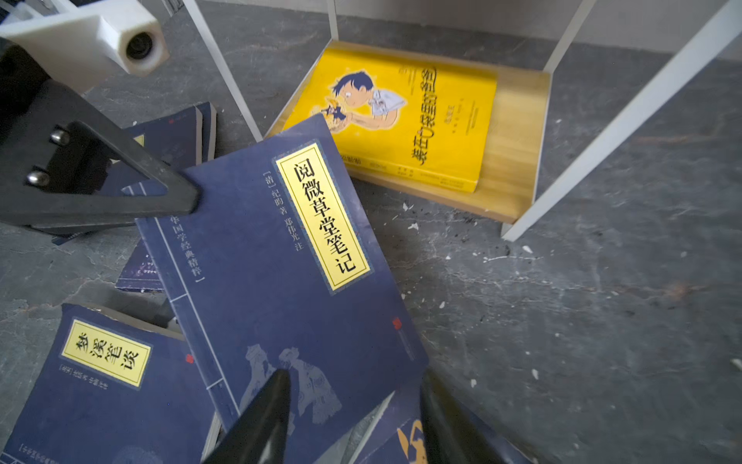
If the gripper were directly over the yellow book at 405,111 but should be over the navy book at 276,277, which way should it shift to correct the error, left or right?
Left.
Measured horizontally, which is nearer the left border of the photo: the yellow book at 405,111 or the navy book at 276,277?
The navy book.
